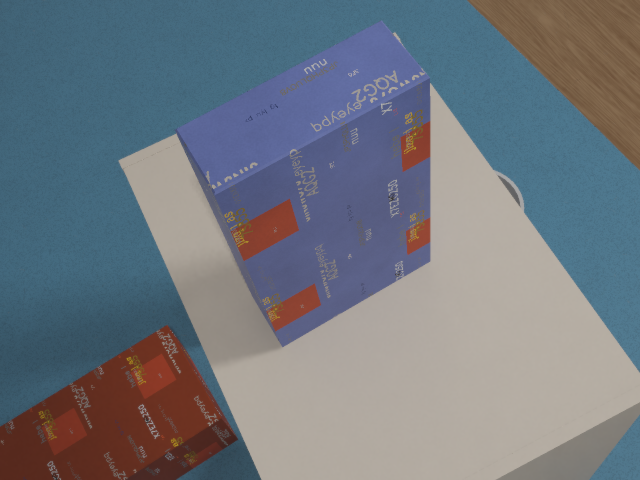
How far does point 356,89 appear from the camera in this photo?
12.51 inches

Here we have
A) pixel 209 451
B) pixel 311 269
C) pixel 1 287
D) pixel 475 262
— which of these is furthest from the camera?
pixel 1 287

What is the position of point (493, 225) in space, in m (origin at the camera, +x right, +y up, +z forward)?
(0.095, 0.008, 0.462)

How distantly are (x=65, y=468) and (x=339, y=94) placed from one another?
46.2cm

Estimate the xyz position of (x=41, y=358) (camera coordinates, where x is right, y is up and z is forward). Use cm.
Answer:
(-25.8, -11.0, 78.0)

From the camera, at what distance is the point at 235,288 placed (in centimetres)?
46.3

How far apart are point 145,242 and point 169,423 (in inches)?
8.65

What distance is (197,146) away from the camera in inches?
12.37

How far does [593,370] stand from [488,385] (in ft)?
0.172

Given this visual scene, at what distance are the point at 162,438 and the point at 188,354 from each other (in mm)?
110

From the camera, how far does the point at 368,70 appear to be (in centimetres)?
32.1

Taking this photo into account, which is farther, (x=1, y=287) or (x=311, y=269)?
(x=1, y=287)

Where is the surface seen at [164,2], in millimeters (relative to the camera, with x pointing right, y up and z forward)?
(-179, 274, 970)

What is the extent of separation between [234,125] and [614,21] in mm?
1584

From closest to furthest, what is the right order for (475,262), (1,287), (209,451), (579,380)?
(579,380)
(475,262)
(209,451)
(1,287)

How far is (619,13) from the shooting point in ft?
5.645

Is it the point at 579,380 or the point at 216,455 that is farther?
the point at 216,455

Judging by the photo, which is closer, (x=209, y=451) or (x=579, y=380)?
(x=579, y=380)

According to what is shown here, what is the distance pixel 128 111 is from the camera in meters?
0.902

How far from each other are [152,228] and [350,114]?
20.9 cm

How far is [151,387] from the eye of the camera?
0.681 m

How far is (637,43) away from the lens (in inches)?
66.17

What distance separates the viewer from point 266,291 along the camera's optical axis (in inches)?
15.10
